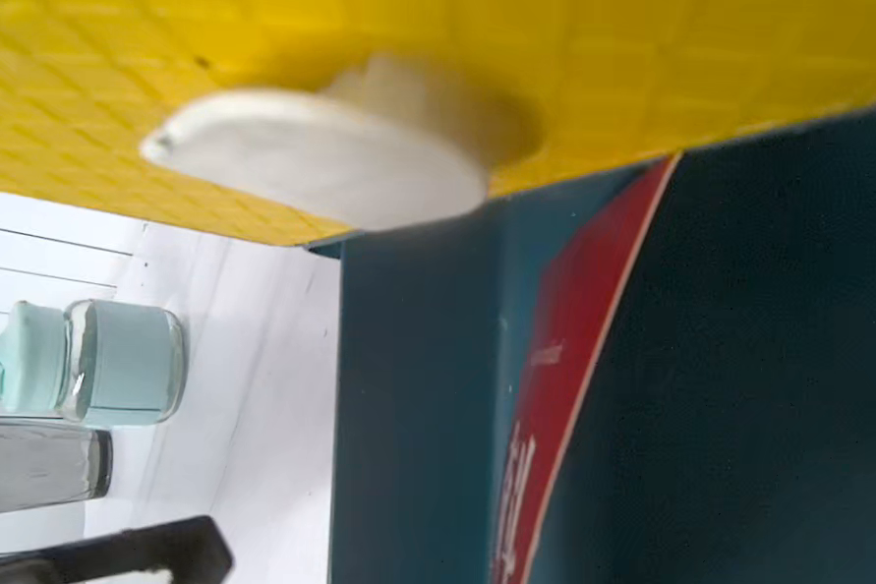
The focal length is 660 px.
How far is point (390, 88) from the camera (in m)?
0.060
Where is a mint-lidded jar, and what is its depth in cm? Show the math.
Pixel: (89, 364)
Edge pixels: (74, 421), (90, 300)
Size in the image = sqrt((90 - 74)^2 + (421 - 300)^2) = 122 px
Actual size ≈ 7.6 cm
Distance = focal length * actual size / size in the image = 660 * 7.6 / 122 = 41.1 cm
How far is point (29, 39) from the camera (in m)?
0.064
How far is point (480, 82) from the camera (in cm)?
6.3
